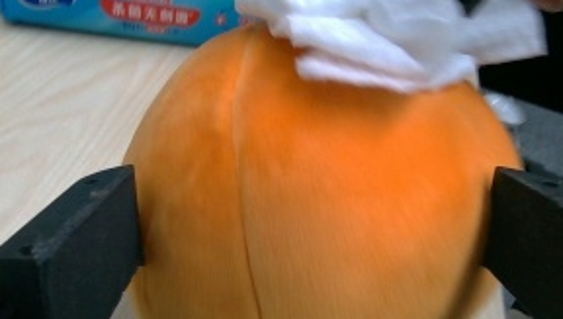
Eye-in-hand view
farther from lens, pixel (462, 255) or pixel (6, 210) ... pixel (6, 210)
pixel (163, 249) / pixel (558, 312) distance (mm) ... 75
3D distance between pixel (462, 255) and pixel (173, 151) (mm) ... 62
